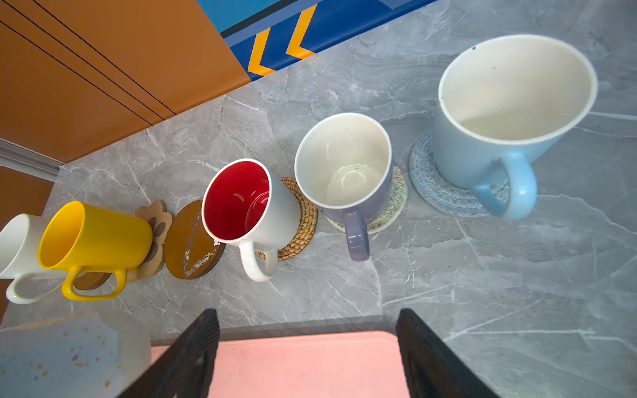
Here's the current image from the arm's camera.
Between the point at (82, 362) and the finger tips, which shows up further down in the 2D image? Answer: the point at (82, 362)
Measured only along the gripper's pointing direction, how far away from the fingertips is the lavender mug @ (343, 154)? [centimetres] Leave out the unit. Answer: 18.3
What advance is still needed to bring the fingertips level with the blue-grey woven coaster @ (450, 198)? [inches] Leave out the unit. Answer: 5.6
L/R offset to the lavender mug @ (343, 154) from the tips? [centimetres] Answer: 4.0 right
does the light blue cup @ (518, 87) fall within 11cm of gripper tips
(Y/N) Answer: N
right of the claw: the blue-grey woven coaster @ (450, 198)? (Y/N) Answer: Y
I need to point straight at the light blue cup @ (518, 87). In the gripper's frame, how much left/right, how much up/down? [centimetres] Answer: 16.8 right, then 7.7 up
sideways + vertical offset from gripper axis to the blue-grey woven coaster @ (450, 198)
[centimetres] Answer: 14.8 right, then 2.2 down
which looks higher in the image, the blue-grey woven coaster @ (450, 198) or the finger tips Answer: the blue-grey woven coaster @ (450, 198)
